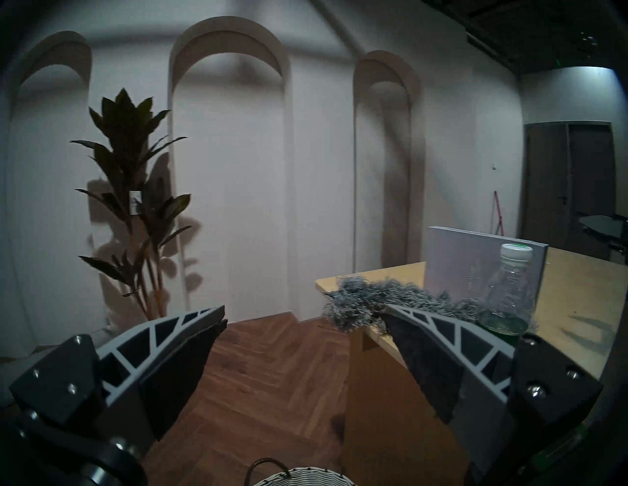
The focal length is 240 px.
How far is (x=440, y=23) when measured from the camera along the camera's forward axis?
1982 millimetres

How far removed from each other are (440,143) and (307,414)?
2440 mm

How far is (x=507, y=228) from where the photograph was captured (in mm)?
3267

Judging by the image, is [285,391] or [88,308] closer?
[285,391]

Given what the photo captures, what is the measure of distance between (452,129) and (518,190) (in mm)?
2155

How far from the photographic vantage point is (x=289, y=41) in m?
1.48

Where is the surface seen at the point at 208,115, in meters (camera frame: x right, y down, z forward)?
(-0.688, -0.863, 1.541)

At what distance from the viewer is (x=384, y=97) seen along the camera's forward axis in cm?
206.1

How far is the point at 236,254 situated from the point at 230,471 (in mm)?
1321

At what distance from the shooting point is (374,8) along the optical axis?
167.7 centimetres

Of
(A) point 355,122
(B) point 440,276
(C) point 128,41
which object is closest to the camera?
(B) point 440,276

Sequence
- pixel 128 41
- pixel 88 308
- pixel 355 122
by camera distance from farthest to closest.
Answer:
pixel 355 122 > pixel 88 308 > pixel 128 41

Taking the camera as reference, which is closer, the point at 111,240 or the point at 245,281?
the point at 111,240

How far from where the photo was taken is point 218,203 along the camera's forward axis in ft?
5.47

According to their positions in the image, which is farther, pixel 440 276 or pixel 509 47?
pixel 509 47

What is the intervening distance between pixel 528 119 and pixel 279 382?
191.25 inches

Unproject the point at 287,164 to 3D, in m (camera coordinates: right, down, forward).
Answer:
(-0.159, -0.576, 1.767)

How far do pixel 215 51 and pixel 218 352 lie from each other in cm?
204.8

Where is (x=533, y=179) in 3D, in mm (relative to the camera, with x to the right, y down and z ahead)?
(3485, -957, 3106)

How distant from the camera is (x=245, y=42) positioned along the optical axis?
153.0cm

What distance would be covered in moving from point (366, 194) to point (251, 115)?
45.79 inches

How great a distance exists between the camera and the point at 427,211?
2225 millimetres

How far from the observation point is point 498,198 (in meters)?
3.05
